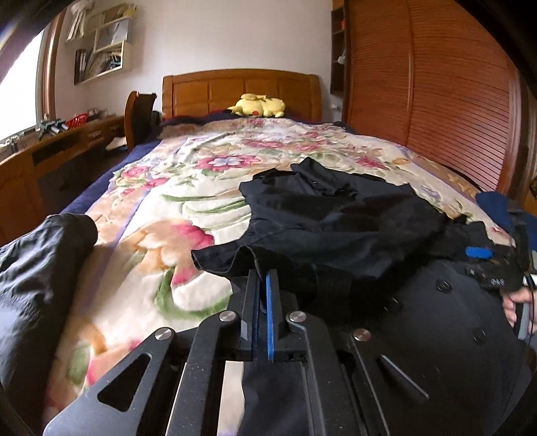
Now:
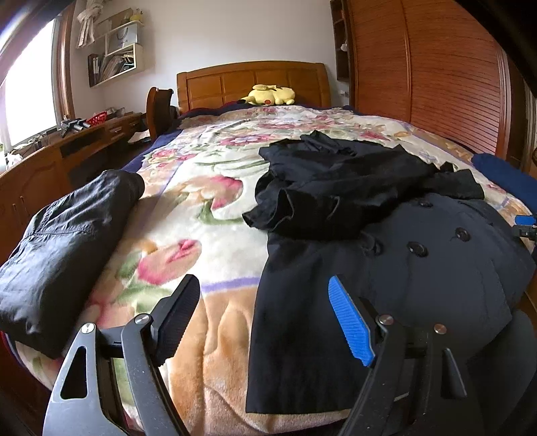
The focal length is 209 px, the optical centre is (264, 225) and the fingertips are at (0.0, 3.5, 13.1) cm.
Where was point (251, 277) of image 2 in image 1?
[222, 433]
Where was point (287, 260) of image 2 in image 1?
[268, 421]
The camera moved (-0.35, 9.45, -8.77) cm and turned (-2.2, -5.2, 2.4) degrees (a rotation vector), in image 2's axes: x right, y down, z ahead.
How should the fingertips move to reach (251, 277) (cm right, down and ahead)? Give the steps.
Match in image 1: (222, 433)
Lens distortion: too large to triangulate
Depth by eye ~ 18.0 cm
Right of the camera = (x - centre x) * depth / focal length = (251 - 264) * 18.0 / 209 = -1.1 cm
Down from the camera = (y - centre y) * depth / focal length = (277 - 225) * 18.0 / 209 = 4.5 cm
Offset = (right, down, depth) - fingertips = (-1.1, 4.5, 18.0) - (0.0, 3.5, 13.1) = (-1.1, 1.0, 4.9) cm
If I closed now, would that point be between the fingertips? no
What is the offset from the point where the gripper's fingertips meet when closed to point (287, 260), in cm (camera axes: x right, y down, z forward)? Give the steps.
Match in image 1: (268, 421)
Lens distortion: too large to triangulate
Depth by eye ~ 18.3 cm
Right of the camera = (x - centre x) * depth / focal length = (287 - 264) * 18.3 / 209 = 2.0 cm
Down from the camera = (y - centre y) * depth / focal length = (260 - 225) * 18.3 / 209 = 3.1 cm
Offset = (right, down, depth) - fingertips = (2.0, 3.1, 18.3) - (0.0, 3.5, 13.1) = (2.0, -0.4, 5.2) cm
If I closed now, would that point be between the fingertips? no
